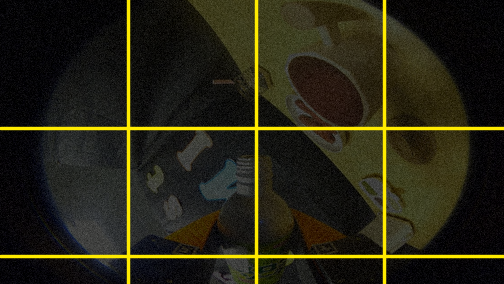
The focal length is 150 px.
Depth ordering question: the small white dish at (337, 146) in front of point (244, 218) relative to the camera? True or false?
False.

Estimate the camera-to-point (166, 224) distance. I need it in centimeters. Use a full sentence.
Looking through the camera, point (166, 224) is about 82.5 cm away.

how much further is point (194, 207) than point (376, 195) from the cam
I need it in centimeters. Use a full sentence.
Point (194, 207) is more remote from the camera than point (376, 195) by 48.4 cm.

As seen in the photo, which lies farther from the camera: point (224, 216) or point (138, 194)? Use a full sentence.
Between point (138, 194) and point (224, 216), the one that lies farther from the camera is point (138, 194).

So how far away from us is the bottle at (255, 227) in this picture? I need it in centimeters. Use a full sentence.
The bottle at (255, 227) lies at roughly 8.5 cm from the camera.

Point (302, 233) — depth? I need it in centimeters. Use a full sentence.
The distance from the camera to point (302, 233) is 8.2 cm.

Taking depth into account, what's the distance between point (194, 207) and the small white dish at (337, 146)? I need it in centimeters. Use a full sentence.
The small white dish at (337, 146) lies at a distance from point (194, 207) of about 80.2 cm.

